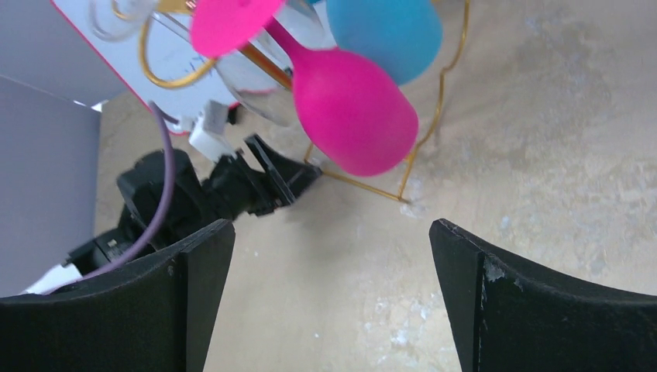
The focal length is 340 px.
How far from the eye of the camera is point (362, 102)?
229 mm

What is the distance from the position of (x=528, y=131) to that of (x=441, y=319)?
0.253m

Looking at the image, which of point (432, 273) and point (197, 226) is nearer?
point (197, 226)

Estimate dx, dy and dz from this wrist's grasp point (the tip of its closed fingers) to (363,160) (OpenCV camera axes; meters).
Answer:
(0.024, -0.039, 0.114)

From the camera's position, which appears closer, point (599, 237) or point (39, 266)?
point (599, 237)

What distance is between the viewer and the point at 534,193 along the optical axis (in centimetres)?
38.9

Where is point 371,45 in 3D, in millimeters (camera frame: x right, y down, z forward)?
(28, -112, 256)

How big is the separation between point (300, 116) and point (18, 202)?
2.653ft

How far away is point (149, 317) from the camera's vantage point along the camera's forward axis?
8.3 centimetres

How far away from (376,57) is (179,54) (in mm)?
437

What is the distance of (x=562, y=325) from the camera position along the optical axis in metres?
0.065

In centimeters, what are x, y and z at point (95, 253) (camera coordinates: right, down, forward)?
(-23.8, 6.1, 33.1)

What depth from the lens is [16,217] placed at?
70.3 cm

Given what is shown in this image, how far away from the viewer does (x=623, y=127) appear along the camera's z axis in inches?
14.25

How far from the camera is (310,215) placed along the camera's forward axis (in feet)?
1.717

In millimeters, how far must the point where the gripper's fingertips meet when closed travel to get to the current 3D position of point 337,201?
356

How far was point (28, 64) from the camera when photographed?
2.373 feet

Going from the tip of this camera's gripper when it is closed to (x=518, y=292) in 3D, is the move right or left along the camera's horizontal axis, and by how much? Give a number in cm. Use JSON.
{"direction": "right", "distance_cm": 4.6}

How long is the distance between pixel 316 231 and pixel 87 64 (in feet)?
2.205

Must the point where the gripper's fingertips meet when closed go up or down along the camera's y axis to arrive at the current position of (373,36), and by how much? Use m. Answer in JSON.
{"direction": "up", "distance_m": 0.131}

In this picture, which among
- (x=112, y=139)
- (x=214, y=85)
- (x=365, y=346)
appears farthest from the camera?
(x=112, y=139)

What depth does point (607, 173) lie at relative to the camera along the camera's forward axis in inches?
14.20

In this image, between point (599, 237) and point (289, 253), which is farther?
point (289, 253)

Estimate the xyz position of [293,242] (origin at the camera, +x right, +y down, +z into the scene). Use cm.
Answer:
(-6.5, 7.9, 52.9)

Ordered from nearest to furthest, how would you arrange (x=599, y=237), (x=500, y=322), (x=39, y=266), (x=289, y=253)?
(x=500, y=322)
(x=599, y=237)
(x=289, y=253)
(x=39, y=266)

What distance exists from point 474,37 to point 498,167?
18.6cm

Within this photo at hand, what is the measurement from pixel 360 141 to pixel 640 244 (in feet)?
1.048
